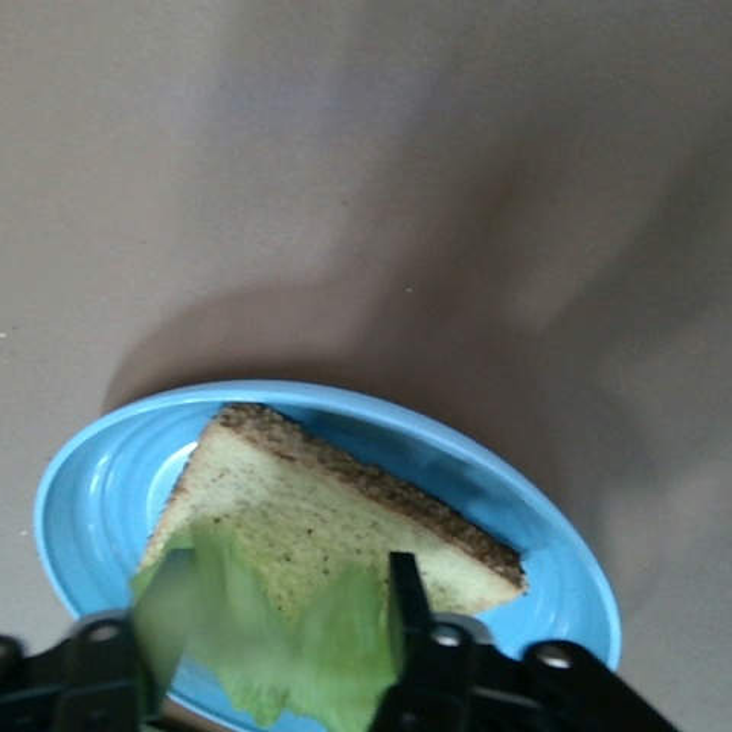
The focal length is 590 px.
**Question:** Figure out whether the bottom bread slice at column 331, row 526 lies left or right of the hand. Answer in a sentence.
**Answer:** Aligning the TCP with the bottom bread slice at column 331, row 526 requires a shift to the right.

